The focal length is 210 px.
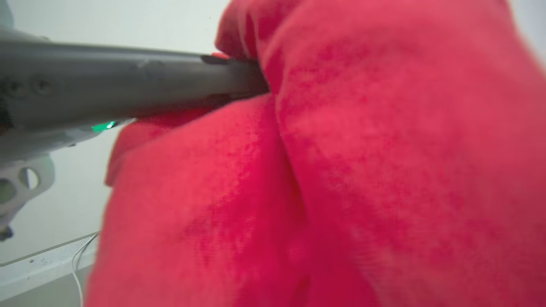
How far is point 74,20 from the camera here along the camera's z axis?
17.02 inches

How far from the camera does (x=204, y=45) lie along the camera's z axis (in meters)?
0.616

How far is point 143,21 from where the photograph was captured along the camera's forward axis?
0.500 metres

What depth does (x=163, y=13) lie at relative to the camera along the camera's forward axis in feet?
1.707

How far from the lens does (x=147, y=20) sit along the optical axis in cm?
50.3

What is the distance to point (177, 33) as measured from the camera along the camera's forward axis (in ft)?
1.844
